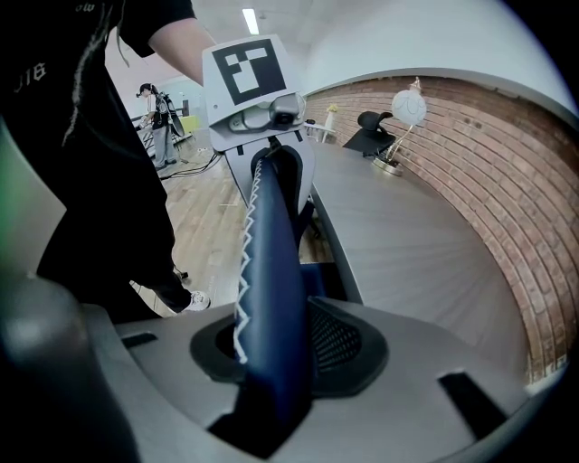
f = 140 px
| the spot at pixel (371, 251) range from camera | 15.1 cm. |
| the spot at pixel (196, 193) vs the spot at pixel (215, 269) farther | The spot at pixel (196, 193). |
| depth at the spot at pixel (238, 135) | 12.1 cm. |
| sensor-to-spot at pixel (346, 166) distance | 37.5 cm. |
